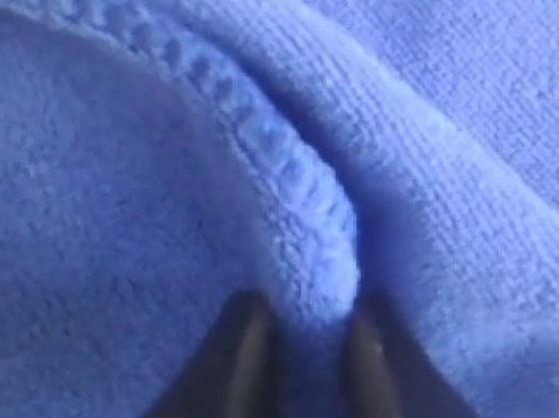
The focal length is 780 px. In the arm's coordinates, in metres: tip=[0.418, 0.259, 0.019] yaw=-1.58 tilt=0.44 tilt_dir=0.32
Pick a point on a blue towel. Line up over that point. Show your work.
Blue towel: pixel (469, 59)
Going straight down, the gripper lands at: (313, 370)
Error right in the picture ≈ 0.024 m
Error up in the picture ≈ 0.048 m
Picture right, in the arm's axes = (cos(yaw), sin(yaw)) = (cos(-1.58), sin(-1.58)) = (-0.009, -1.000)
Picture up, in the arm's axes = (-sin(yaw), cos(yaw)) = (1.000, -0.009)
Move = error right × picture right + error up × picture up = 0.024 × (-0.009, -1.000) + 0.048 × (1.000, -0.009) = (0.048, -0.024) m
New position = tip + move = (0.418, 0.259) + (0.048, -0.024) = (0.466, 0.235) m
Distance to move = √(0.048² + (-0.024)²) = 0.054 m
Lined up before moving (within 0.02 m)? 0.054 ≥ 0.02, so no
